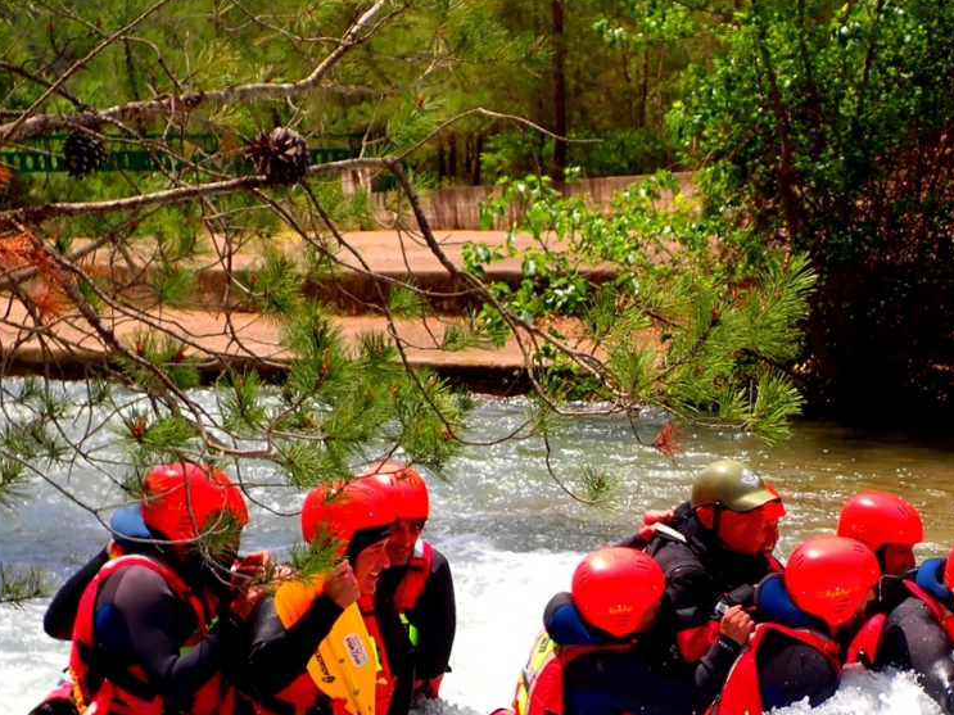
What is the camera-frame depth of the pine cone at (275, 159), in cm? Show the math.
Edges: (243, 154), (309, 154)
Real size across the view ~ 13.5 cm
Size in the image = 309 - 243 = 66 px
Focal length ~ 1690 px
Distance from the camera = focal length * real size / size in the image = 1690 * 13.5 / 66 = 345.7 cm
